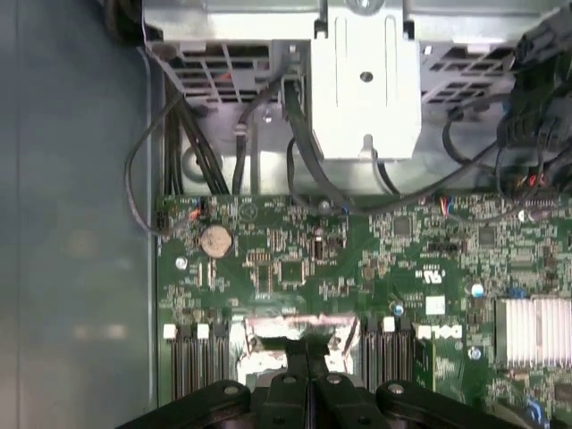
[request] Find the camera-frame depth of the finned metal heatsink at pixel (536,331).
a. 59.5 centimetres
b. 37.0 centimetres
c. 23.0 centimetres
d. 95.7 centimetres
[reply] c
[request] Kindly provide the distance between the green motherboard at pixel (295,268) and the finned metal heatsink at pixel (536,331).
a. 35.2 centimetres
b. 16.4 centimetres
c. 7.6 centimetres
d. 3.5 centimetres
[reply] b
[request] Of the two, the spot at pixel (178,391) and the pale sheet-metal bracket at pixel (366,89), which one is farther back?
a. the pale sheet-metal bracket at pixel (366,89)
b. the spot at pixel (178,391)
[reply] b
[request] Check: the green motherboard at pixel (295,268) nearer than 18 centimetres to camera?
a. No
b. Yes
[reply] a
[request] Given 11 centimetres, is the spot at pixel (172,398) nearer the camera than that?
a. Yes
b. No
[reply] b
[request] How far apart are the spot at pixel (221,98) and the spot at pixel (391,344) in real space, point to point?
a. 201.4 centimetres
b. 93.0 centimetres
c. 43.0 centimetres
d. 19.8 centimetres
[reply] d
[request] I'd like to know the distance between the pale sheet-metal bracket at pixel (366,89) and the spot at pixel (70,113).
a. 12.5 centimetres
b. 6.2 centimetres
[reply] a
